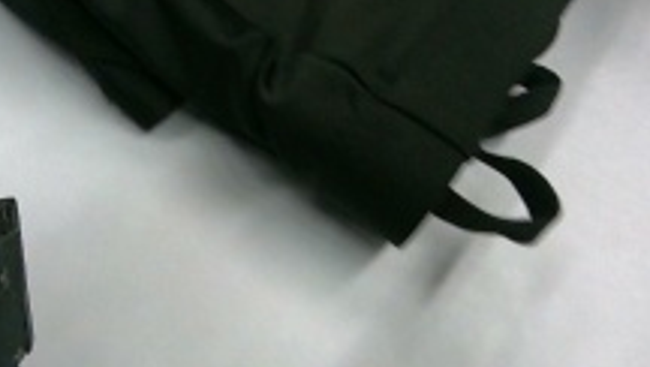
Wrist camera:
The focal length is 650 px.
depth reading for point 260,82 (cm): 15.3
distance camera to point 516,224 (cm): 16.2
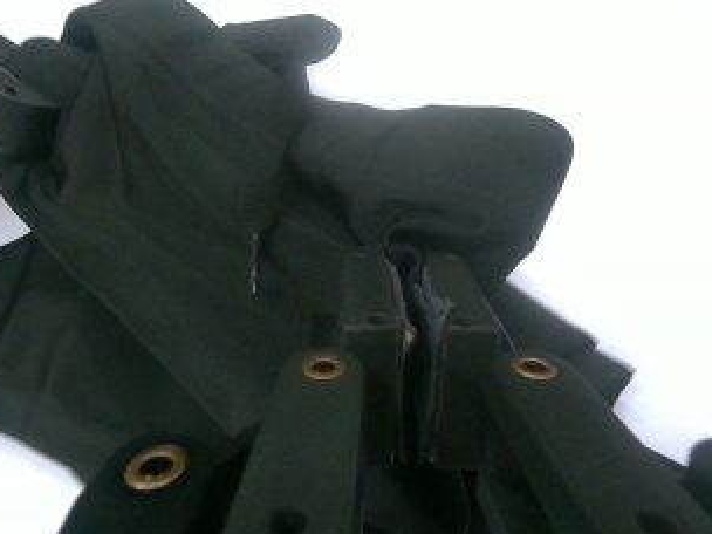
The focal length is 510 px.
depth reading for point 614,207 (cm): 21.6
distance camera to point 413,92 (cm): 27.4
